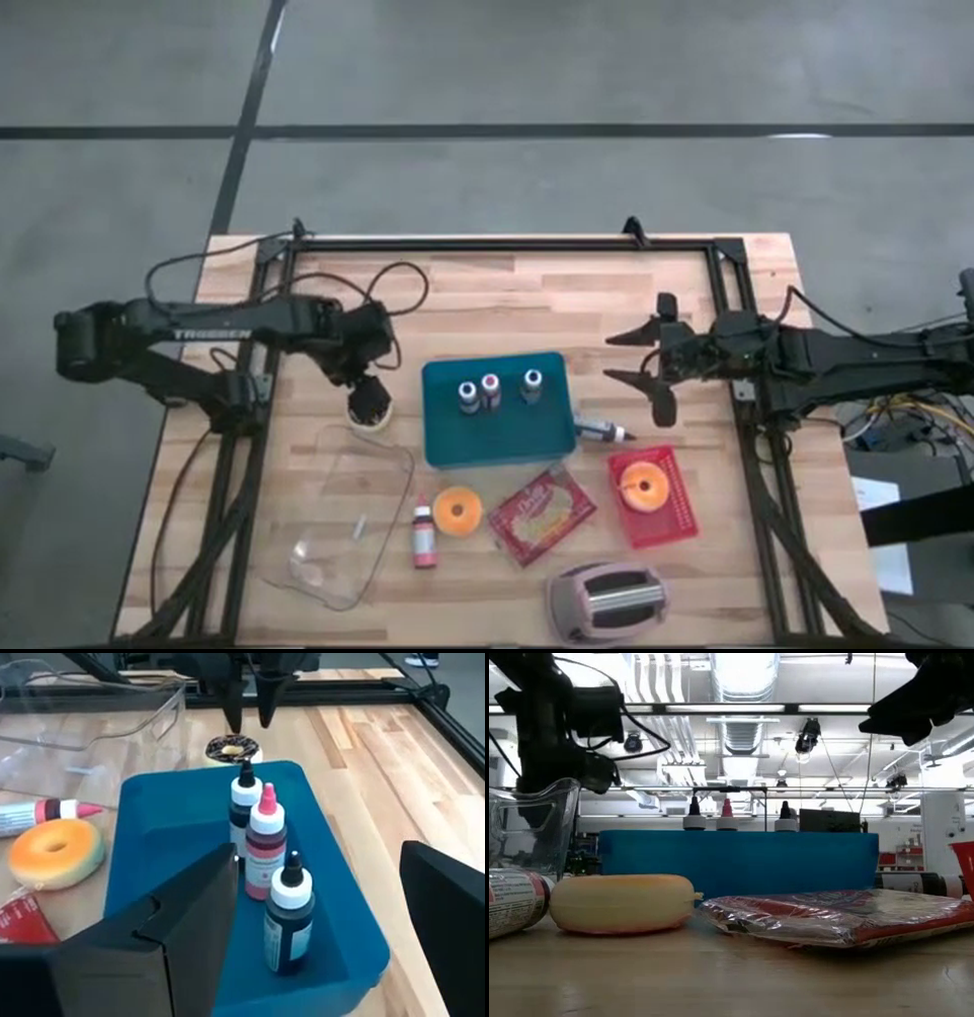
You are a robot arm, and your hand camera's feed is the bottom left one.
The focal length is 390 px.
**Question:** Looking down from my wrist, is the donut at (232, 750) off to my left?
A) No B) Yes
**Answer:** B

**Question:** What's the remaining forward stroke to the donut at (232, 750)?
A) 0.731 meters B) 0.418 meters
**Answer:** B

